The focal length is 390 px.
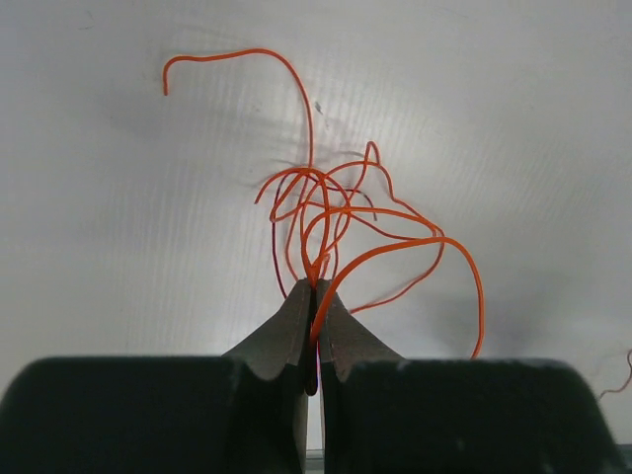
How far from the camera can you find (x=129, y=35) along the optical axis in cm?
17.8

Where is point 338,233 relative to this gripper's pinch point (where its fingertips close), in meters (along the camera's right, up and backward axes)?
(0.014, 0.023, -0.095)

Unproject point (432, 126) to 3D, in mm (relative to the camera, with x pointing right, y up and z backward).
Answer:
(67, 68, -227)

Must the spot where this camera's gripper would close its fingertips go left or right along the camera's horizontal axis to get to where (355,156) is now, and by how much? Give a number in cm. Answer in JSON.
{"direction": "right", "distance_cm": 2.3}

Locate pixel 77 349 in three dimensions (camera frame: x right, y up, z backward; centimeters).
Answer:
(-15.2, -6.7, -24.2)

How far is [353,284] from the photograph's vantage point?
264mm

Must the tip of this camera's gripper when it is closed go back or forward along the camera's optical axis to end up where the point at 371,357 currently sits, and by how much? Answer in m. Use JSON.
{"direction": "back", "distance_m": 0.072}

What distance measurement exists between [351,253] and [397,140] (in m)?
0.076

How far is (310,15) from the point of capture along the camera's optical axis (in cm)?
19.0

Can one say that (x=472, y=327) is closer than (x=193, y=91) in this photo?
No

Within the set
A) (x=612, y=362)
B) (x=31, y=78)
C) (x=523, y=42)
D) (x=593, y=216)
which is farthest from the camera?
(x=612, y=362)

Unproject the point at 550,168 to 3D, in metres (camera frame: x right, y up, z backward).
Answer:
(0.155, 0.050, -0.256)

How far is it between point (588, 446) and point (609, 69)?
0.286 meters

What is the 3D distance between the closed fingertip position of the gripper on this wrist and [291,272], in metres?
0.101

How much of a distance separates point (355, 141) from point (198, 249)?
111mm

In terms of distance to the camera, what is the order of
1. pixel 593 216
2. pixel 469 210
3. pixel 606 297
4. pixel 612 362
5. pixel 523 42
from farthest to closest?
pixel 612 362, pixel 606 297, pixel 593 216, pixel 469 210, pixel 523 42

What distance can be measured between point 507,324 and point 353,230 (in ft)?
0.538

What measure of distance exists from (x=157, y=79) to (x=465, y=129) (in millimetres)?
173

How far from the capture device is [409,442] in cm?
3.0

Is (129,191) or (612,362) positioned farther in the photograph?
(612,362)

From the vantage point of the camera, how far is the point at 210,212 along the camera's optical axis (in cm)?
22.2

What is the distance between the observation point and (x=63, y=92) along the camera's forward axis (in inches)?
7.16

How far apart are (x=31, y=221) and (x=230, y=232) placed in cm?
10.4

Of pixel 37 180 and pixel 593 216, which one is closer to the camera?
pixel 37 180

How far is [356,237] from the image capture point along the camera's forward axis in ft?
0.816

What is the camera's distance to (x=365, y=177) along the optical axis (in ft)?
0.762

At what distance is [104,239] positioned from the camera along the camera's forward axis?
8.49 inches
